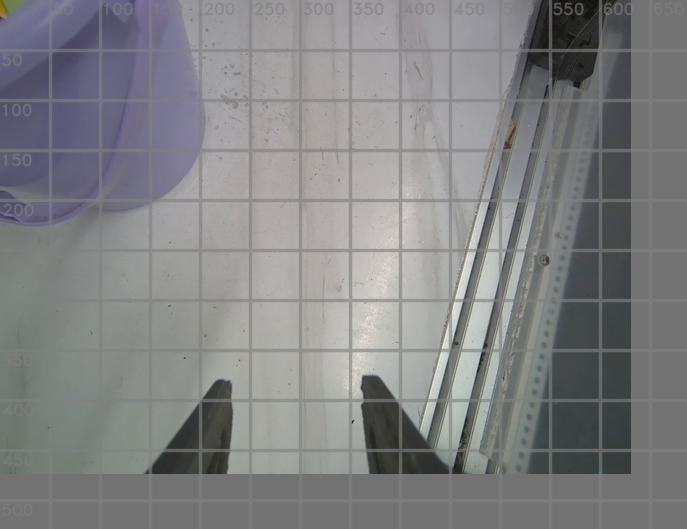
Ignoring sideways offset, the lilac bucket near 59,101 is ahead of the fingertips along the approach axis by 0.057 m.
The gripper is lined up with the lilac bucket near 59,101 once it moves 0.091 m left and 0.085 m up.
